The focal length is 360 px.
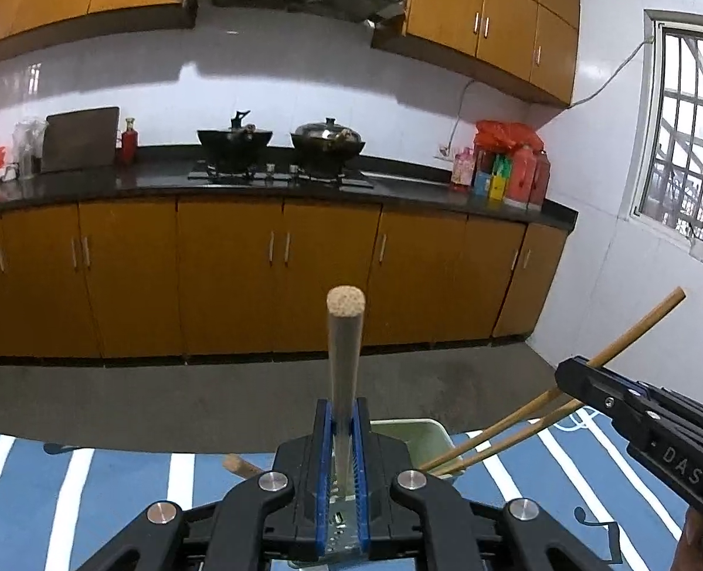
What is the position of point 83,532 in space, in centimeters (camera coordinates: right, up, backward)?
(-26.8, -23.8, -21.9)

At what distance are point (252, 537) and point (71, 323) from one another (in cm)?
153.5

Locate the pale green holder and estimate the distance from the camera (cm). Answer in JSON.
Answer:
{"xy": [417, 427], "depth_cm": 28.2}

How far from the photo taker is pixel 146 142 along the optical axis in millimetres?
1429

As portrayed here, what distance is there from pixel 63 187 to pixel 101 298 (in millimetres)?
471

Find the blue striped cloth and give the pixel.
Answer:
(51, 524)

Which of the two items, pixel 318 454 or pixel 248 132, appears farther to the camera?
pixel 248 132

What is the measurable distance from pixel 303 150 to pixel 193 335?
0.89m

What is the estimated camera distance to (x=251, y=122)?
1.57 meters

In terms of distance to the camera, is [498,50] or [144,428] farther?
[498,50]

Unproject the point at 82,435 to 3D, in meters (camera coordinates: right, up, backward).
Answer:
(-0.941, -0.500, -0.921)

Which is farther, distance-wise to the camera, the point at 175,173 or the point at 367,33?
the point at 367,33

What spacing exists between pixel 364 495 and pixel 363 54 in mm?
1953

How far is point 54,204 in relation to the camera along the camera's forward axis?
930 millimetres

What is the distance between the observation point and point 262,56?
4.743 ft

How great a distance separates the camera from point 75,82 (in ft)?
3.79

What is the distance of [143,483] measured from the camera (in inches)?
11.78

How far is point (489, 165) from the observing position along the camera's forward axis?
1935 millimetres

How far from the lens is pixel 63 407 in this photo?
99.2 cm
